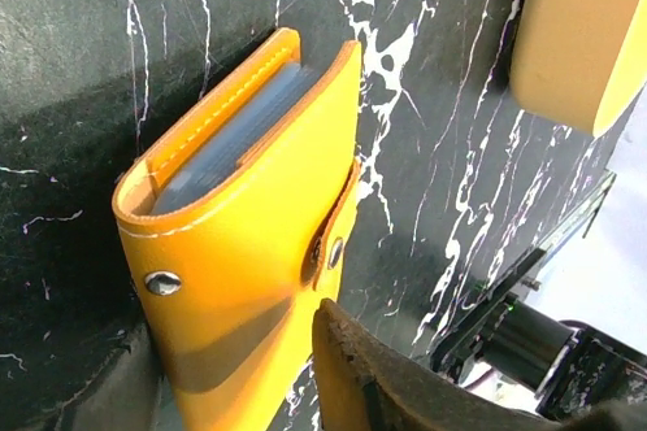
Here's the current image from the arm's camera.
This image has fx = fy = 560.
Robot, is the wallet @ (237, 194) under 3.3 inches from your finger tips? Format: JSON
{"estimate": true}

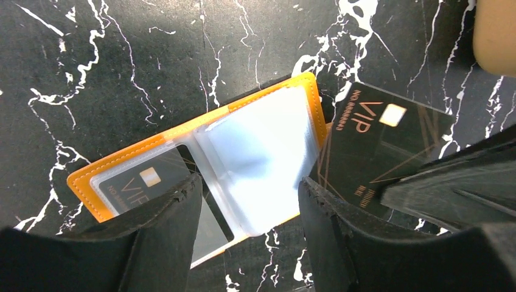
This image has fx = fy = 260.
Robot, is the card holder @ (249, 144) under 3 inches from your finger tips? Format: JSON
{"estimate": true}

